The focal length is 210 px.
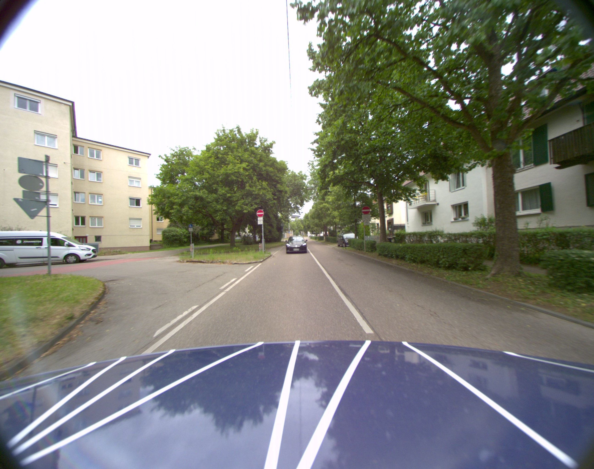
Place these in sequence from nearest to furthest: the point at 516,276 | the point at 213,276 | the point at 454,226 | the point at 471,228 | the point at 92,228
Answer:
the point at 516,276 < the point at 213,276 < the point at 471,228 < the point at 454,226 < the point at 92,228

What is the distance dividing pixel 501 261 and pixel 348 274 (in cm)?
453

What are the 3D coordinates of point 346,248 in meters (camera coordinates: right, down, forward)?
(4.77, 1.15, 20.41)

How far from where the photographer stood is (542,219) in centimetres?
1029

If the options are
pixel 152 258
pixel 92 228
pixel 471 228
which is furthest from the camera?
pixel 92 228

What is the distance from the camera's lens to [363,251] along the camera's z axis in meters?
16.1

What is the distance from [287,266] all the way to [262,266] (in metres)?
1.39

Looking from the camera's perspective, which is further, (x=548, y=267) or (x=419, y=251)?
(x=419, y=251)

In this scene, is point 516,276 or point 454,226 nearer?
point 516,276

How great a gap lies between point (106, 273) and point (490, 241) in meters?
19.0

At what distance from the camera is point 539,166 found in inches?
405

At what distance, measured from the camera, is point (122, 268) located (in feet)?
41.0

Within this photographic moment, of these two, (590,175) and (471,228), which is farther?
(471,228)

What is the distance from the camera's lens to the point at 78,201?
89.0 ft

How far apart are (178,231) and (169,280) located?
30.5 meters

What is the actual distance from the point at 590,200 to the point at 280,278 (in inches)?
510

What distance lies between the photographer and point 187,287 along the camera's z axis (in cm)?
738

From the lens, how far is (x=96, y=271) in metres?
11.5

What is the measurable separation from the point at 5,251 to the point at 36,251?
4.11ft

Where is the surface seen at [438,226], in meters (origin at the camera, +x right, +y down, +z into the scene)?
(12.03, -0.90, 17.85)

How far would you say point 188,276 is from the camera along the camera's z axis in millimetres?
9252

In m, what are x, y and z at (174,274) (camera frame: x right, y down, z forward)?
(-5.88, 1.80, 9.93)

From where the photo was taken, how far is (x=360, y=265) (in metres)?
10.6
